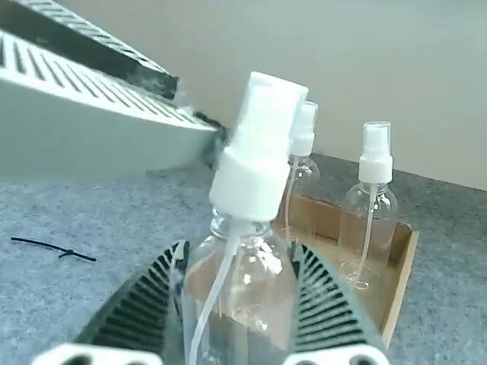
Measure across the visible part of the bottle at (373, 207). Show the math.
Real size: about 3.9 cm
Edge pixels: (343, 204), (396, 210)
Size in the image = sqrt((396 - 343)^2 + (210 - 204)^2) = 53 px
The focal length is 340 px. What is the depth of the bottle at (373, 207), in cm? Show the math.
Distance = focal length * real size / size in the image = 340 * 3.9 / 53 = 25.0 cm
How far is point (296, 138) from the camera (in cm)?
27.6
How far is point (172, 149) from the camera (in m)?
0.101
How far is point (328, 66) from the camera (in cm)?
43.7
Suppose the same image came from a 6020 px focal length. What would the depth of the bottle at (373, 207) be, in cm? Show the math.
Distance = focal length * real size / size in the image = 6020 * 3.9 / 53 = 443.0 cm
